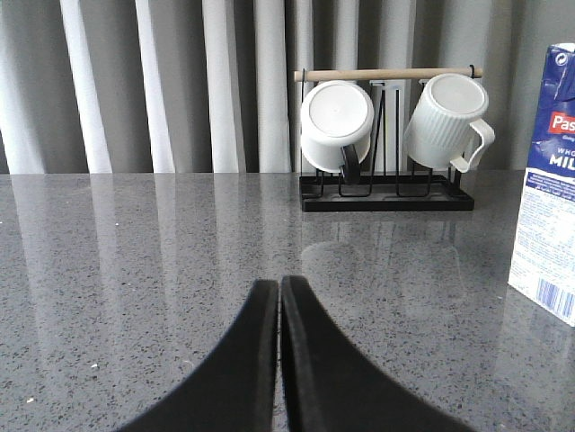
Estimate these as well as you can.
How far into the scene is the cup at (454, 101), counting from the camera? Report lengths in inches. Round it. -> 20
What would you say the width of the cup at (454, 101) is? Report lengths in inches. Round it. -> 4
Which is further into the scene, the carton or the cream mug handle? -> cream mug handle
